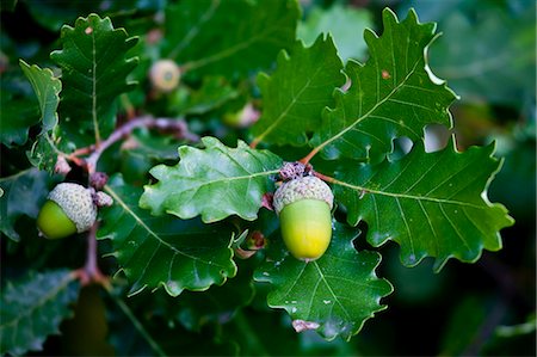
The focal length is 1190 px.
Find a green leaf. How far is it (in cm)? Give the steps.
Location: (427, 203)
Opposite edges: (334, 194), (506, 210)
Apparent span = √((506 − 334)² + (210 − 194)²) = 173 px
Real span ≈ 5.3 cm
Depth = focal length × real span / apparent span = 1190 × 5.3 / 173 = 36.5 cm
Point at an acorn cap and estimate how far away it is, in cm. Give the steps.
Location: (302, 192)
Opposite edges: (275, 196), (329, 188)
Apparent span = √((329 − 275)² + (196 − 188)²) = 55 px
Real span ≈ 1.7 cm
Depth = focal length × real span / apparent span = 1190 × 1.7 / 55 = 36.8 cm
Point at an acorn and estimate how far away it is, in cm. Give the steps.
Location: (304, 216)
Opposite edges: (301, 177), (309, 260)
Apparent span = √((309 − 301)² + (260 − 177)²) = 83 px
Real span ≈ 2.5 cm
Depth = focal length × real span / apparent span = 1190 × 2.5 / 83 = 35.8 cm
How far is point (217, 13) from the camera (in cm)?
49.7
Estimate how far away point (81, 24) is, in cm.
37.2
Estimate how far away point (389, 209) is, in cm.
37.5
